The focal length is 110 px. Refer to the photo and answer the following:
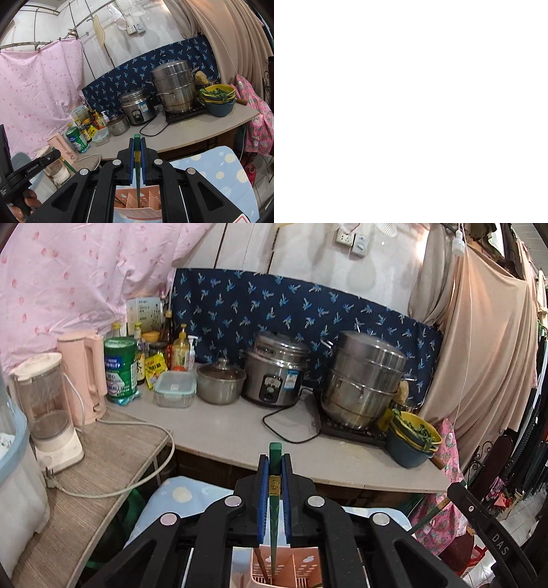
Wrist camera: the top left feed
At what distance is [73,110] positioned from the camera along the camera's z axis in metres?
0.977

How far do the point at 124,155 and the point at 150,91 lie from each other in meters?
0.969

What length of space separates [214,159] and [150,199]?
309 mm

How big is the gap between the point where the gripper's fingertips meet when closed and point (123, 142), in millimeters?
596

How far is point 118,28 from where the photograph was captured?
85.8 centimetres

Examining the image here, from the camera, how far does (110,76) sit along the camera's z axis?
98.9 centimetres

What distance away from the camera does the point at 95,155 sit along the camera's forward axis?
0.628 m

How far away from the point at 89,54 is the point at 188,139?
130.7 centimetres

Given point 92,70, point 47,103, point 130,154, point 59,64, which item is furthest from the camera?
point 92,70

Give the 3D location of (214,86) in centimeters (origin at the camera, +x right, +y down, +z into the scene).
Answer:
(54.4, -20.2, 58.8)

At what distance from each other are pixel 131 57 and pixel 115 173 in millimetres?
1116

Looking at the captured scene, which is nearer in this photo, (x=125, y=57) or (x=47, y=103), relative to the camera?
(x=47, y=103)

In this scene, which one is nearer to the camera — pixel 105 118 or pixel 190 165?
pixel 190 165

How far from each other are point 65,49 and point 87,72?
41.5 cm

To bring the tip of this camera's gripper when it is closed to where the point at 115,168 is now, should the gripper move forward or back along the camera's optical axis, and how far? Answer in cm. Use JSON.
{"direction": "back", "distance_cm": 6.0}

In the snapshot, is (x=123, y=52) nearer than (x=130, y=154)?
No

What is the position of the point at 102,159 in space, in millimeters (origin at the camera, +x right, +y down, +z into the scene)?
(-225, 283, 613)

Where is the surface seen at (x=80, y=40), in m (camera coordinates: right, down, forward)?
(-0.706, -0.918, 0.932)

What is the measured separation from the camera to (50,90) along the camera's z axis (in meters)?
0.715

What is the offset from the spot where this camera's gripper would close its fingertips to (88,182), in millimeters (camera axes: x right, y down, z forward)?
(-34, 8, -74)

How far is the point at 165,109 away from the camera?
73.8 cm

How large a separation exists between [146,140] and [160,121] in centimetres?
21.8

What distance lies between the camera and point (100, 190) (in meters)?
0.047

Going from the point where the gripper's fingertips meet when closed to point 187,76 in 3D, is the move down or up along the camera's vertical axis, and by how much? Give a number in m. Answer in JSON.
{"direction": "up", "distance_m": 0.270}

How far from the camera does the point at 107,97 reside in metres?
1.120

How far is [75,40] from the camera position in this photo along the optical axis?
86.1 centimetres

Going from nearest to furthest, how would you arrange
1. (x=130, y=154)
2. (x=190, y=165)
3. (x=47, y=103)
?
(x=130, y=154) < (x=190, y=165) < (x=47, y=103)
